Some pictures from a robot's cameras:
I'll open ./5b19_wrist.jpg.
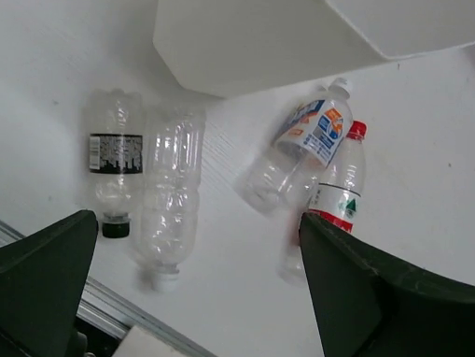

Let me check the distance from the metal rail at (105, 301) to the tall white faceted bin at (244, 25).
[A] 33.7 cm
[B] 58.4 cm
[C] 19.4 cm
A

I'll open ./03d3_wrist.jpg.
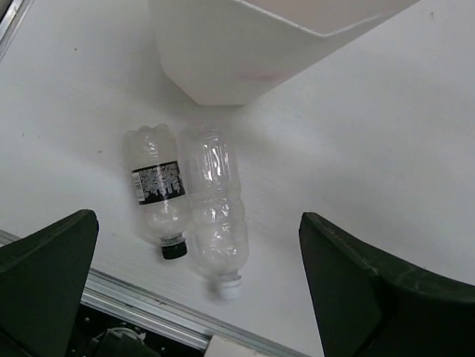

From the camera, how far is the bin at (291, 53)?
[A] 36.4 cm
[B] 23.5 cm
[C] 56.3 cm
B

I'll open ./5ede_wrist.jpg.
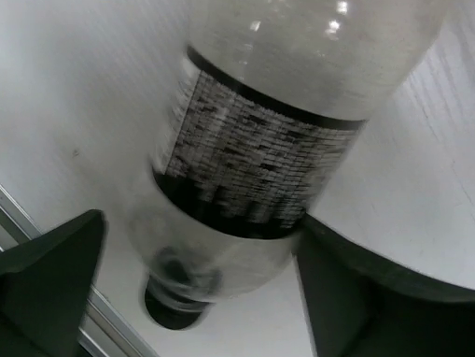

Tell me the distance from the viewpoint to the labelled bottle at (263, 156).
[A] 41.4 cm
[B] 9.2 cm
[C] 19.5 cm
B

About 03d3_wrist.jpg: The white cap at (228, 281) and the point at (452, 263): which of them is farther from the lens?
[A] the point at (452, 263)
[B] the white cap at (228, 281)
A

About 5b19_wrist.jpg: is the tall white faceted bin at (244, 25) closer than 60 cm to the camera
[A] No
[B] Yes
B

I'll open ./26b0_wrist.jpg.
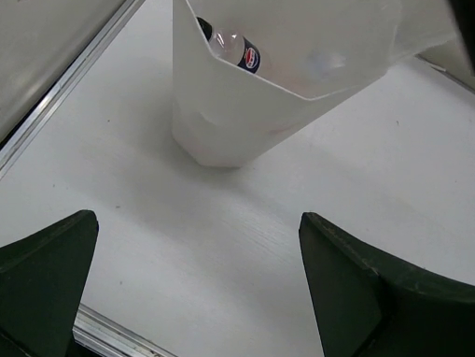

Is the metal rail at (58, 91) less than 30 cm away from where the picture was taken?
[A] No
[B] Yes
A

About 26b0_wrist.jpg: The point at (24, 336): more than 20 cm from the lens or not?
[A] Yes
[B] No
B

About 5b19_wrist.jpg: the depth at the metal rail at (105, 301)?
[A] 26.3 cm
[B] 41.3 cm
B

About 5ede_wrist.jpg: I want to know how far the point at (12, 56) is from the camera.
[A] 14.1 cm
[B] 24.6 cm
A

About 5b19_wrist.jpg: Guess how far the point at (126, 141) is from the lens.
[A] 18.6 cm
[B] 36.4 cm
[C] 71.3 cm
B

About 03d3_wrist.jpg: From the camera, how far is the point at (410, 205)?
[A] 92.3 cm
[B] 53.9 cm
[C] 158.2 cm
B

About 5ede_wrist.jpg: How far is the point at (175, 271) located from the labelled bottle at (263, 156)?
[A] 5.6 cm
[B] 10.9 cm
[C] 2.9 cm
A

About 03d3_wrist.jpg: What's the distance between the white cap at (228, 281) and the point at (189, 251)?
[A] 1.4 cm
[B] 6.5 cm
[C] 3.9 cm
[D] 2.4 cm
B

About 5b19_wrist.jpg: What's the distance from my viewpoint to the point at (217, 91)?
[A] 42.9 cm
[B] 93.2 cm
A

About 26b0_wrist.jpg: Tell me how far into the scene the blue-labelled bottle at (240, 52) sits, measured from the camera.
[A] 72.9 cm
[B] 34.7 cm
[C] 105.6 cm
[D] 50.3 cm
D

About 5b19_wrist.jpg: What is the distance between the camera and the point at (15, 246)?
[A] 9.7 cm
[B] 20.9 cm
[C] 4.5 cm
A

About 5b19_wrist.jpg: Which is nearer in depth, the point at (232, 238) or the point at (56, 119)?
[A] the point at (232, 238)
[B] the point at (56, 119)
B

